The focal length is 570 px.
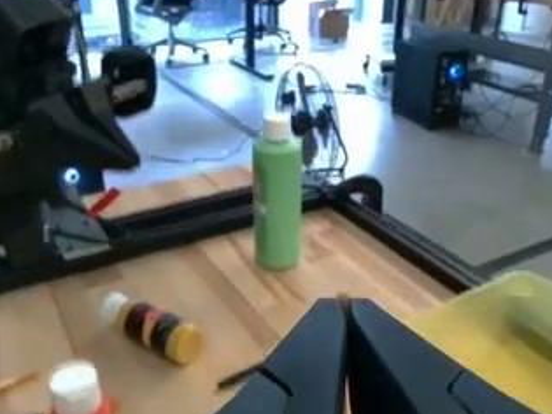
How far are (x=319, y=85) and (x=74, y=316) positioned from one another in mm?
2324

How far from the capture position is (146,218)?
2.221ft

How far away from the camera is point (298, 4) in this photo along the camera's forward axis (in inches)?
201.78

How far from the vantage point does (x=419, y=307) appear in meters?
0.55

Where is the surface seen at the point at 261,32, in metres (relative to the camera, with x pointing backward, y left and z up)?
(-5.000, 0.114, 1.502)

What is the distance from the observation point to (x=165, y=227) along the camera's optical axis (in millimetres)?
663

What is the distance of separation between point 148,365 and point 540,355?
0.34 m

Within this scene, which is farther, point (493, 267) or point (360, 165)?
point (360, 165)

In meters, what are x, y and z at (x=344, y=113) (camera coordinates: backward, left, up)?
(-3.811, -0.459, 0.622)

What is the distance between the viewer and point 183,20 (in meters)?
4.73

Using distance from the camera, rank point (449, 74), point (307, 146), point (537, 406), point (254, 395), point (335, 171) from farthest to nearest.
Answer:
point (449, 74) → point (335, 171) → point (307, 146) → point (537, 406) → point (254, 395)

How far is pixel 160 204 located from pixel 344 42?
488.2 centimetres

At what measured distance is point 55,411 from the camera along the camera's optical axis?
1.082ft

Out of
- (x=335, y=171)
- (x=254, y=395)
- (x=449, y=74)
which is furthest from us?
(x=449, y=74)

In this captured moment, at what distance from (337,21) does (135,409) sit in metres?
5.12

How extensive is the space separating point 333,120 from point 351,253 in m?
2.15

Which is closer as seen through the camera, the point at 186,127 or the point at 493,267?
the point at 493,267

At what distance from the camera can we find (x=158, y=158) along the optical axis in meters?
2.99

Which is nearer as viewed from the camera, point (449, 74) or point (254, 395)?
point (254, 395)

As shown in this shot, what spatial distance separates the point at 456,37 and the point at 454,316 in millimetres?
3275

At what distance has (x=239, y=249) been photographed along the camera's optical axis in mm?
647

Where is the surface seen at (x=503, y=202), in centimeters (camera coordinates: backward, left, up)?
(-260.1, -105.9, 2.1)

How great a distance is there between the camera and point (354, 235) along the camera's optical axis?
2.214ft
